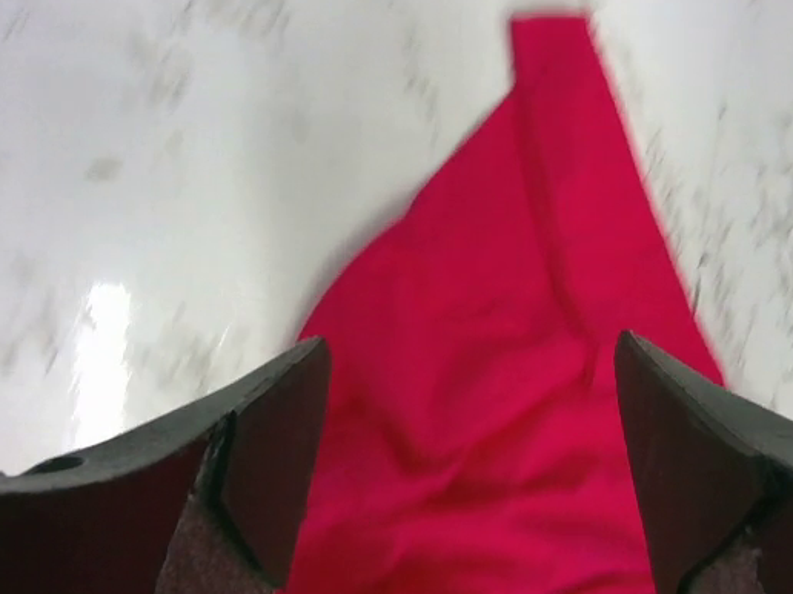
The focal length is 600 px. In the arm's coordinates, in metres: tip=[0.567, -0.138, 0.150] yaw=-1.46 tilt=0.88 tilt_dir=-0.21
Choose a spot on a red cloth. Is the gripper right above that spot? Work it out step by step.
Red cloth: pixel (472, 514)
Spot straight below the gripper: (368, 302)
Offset right in the image ≈ 0.047 m
Offset up in the image ≈ -0.102 m
Image right, in the arm's axes = (cos(yaw), sin(yaw)) = (cos(-1.46), sin(-1.46)) = (0.111, -0.994)
Image up, in the arm's axes = (-sin(yaw), cos(yaw)) = (0.994, 0.111)
Move = offset right · image right + offset up · image up = 0.047 · (0.111, -0.994) + (-0.102) · (0.994, 0.111) = (-0.096, -0.058) m
Target = tip + move = (0.567, -0.138) + (-0.096, -0.058) = (0.471, -0.196) m
Length of the move = √((-0.096)² + (-0.058)²) = 0.112 m
Lined up (within 0.02 m)? 0.112 ≥ 0.02, so no
